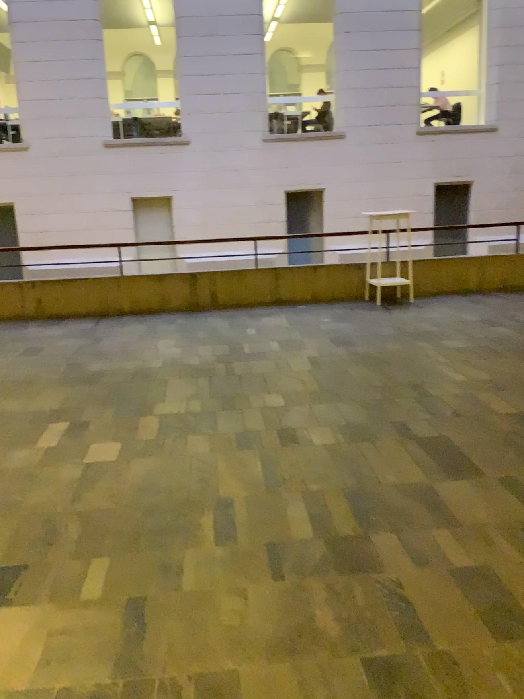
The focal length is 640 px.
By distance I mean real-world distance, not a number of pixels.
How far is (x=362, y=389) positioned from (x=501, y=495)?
1.80 metres

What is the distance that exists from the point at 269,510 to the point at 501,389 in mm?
2468

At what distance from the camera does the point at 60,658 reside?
7.07 feet

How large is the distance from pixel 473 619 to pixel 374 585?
376 mm

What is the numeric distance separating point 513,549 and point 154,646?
4.94 ft

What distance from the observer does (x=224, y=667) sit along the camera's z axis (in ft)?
6.85

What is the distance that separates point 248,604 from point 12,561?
1.07m

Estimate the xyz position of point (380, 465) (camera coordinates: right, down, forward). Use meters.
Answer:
(0.65, 0.64, 3.55)

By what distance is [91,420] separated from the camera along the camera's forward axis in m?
4.45

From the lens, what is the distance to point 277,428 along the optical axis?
13.7 ft

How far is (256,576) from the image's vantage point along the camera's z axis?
2.58m

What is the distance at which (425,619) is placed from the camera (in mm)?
2277

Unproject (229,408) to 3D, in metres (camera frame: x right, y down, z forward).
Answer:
(-0.23, 0.42, 4.60)

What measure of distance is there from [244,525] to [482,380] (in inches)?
110

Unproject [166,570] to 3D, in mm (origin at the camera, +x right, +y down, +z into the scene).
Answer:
(-392, 908, 2644)

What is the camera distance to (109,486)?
135 inches

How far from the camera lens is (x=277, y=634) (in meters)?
2.24

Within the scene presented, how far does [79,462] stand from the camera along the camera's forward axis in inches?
148
